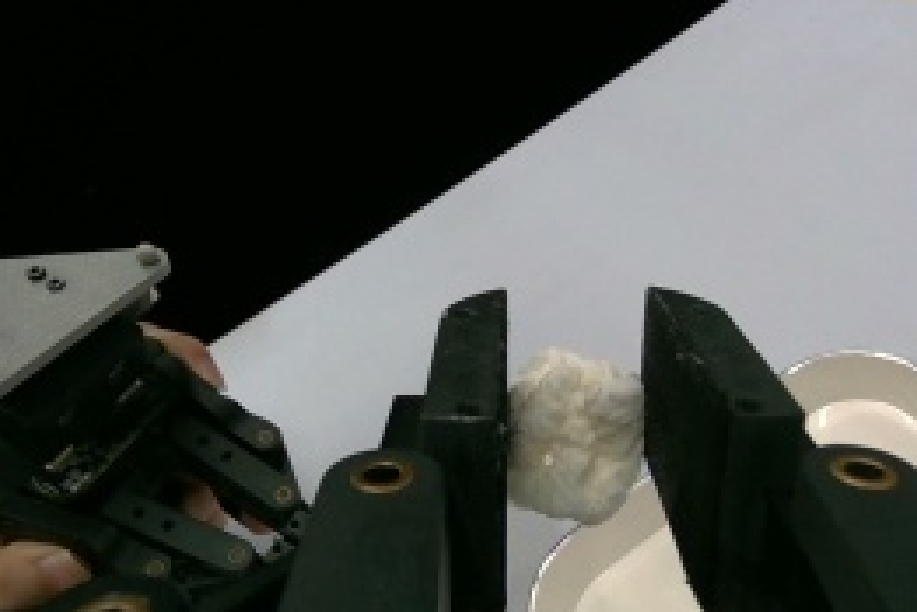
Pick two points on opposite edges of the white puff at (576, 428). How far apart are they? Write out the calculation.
Real span ~ 1.9 cm
Edges: (572, 515), (580, 358)
Span in pixels = sqrt((580 - 572)**2 + (515 - 358)**2) = 157 px
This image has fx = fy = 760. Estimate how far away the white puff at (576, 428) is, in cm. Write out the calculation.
Depth = focal length * real span / span in pixels = 760 * 1.9 / 157 = 9.2 cm
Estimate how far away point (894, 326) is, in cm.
28.1
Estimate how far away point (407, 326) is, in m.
0.44
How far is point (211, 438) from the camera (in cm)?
27.3
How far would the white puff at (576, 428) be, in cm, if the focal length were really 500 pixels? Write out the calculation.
Depth = focal length * real span / span in pixels = 500 * 1.9 / 157 = 6.1 cm
